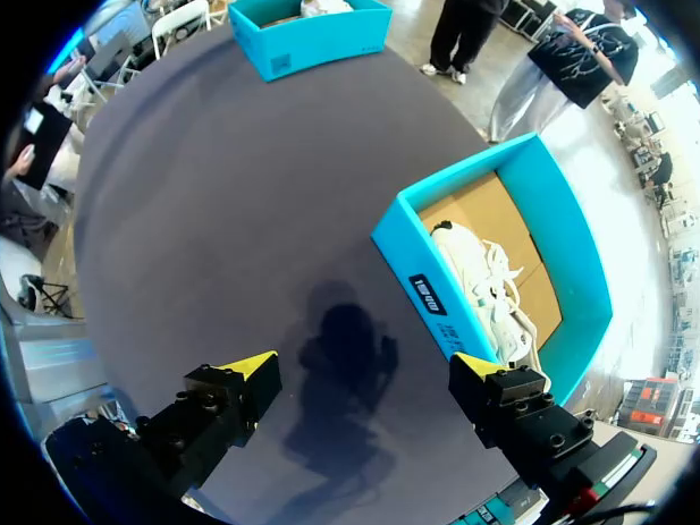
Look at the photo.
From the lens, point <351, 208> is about 13.9 in away.
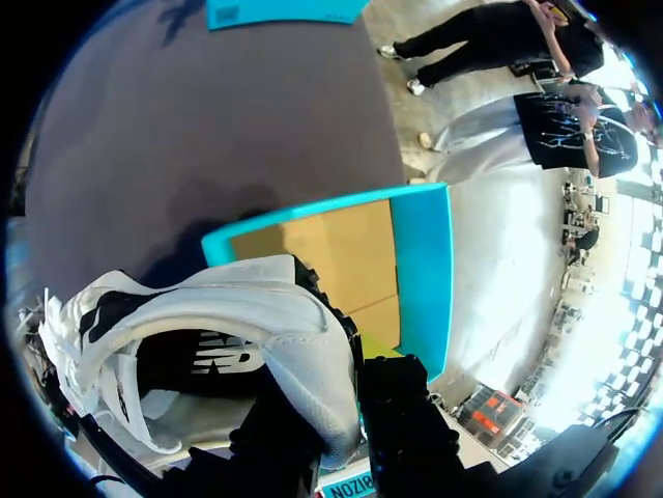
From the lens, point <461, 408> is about 109.5 in away.
